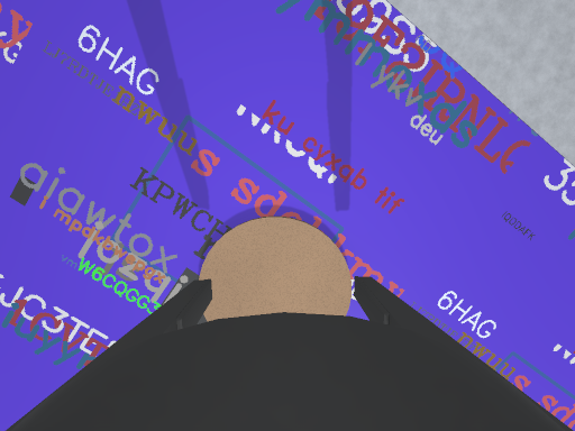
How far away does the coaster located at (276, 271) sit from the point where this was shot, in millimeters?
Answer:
Roughly 136 mm.
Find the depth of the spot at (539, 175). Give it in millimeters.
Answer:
Roughly 132 mm.
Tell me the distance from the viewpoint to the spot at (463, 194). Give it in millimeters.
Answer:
Roughly 134 mm.
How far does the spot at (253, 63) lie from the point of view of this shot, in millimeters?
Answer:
Roughly 121 mm.
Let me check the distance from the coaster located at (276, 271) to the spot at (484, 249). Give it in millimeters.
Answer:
Roughly 136 mm.
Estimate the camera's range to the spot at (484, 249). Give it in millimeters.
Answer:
Roughly 140 mm.
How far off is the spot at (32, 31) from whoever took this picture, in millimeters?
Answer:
Roughly 118 mm.
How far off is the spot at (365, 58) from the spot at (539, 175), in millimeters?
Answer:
Roughly 129 mm.
